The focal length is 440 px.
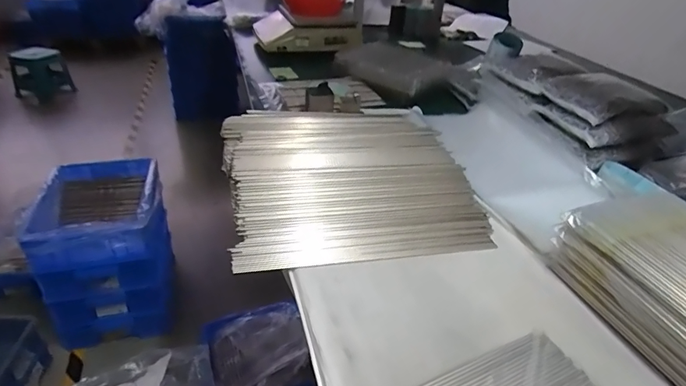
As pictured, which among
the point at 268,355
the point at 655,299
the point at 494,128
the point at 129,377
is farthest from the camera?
the point at 268,355

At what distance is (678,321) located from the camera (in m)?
0.47

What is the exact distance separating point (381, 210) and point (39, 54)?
2.14 m

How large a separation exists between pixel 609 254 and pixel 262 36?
1.17m

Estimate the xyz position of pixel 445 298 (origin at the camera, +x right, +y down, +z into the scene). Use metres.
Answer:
(0.131, 0.135, 0.561)

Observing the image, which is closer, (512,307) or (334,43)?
(512,307)

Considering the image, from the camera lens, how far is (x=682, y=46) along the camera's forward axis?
200.6 centimetres

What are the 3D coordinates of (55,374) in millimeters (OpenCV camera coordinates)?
(-765, 485, 1173)

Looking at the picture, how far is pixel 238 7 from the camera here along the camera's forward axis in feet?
7.78

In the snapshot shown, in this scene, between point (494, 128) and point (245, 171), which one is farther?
point (494, 128)

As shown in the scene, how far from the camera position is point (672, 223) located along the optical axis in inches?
21.15

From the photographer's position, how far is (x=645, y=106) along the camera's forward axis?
2.657 feet

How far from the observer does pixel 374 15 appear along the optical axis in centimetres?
168.2

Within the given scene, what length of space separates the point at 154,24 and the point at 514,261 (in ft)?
6.33

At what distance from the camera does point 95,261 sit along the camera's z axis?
1.11 metres

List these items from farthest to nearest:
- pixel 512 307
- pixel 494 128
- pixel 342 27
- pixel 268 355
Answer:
pixel 342 27 → pixel 268 355 → pixel 494 128 → pixel 512 307

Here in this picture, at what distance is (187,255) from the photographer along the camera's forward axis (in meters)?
1.53

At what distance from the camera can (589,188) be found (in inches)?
30.16

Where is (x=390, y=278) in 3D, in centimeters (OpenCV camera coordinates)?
(6.3, 11.2, 57.5)

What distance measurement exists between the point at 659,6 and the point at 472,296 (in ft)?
6.89

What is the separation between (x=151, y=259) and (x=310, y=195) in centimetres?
70.3

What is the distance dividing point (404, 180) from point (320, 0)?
35.95 inches
